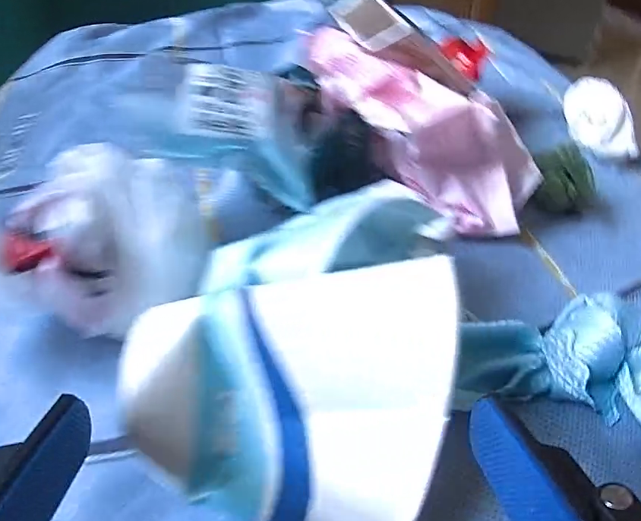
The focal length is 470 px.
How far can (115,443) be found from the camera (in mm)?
143

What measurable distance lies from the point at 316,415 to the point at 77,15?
180.8cm

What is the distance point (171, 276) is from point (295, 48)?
28.6 centimetres

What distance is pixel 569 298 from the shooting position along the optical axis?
207 mm

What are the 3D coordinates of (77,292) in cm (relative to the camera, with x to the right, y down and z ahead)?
(-8.0, 1.0, 14.0)

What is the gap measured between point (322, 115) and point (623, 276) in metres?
0.185

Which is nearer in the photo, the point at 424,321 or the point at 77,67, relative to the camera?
the point at 424,321

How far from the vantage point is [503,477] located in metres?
0.095

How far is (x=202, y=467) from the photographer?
0.404 ft

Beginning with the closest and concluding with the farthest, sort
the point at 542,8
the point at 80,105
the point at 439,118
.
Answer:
the point at 439,118, the point at 80,105, the point at 542,8

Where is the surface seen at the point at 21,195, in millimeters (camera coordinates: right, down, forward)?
(-173, -39, 230)

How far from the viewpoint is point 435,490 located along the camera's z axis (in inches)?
5.65

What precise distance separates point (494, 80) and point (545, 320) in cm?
25.9

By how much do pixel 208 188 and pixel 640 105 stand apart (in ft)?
7.274

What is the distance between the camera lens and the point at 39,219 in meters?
0.137

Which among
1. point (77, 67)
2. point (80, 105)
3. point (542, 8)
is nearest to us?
point (80, 105)

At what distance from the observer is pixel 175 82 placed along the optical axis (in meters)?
0.162

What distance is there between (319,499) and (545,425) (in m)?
0.099

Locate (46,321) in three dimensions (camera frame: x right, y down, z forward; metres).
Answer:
(-0.117, 0.026, 0.175)

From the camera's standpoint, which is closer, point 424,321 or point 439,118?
point 424,321

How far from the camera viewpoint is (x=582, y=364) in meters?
0.152

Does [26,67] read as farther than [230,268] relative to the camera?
Yes

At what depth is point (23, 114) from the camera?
0.292m
